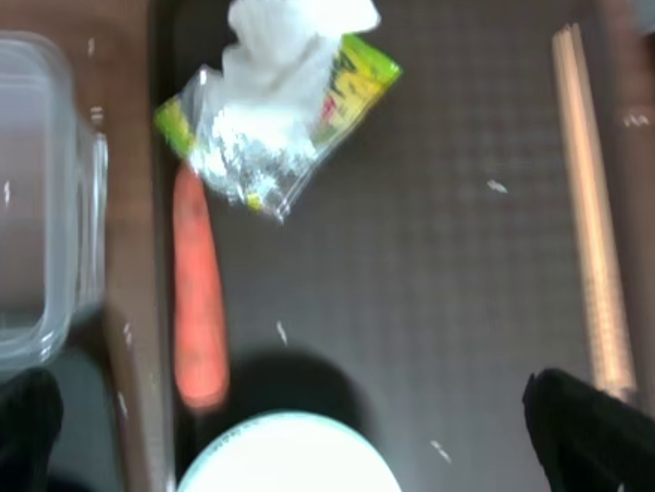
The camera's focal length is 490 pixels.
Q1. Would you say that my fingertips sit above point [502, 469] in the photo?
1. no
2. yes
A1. 2.

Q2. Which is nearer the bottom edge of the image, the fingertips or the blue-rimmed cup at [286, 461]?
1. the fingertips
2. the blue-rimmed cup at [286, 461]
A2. 2.

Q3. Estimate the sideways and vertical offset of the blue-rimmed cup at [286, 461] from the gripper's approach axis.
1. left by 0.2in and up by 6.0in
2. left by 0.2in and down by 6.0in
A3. 2.

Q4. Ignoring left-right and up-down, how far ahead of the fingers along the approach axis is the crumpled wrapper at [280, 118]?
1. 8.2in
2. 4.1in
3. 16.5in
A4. 1.

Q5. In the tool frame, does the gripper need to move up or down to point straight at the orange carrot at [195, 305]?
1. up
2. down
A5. 2.

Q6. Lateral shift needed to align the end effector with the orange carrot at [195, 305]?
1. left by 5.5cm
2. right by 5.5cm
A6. 1.

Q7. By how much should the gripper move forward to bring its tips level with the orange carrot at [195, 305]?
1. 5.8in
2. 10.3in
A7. 1.

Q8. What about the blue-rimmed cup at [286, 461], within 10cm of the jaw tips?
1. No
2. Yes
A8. 1.

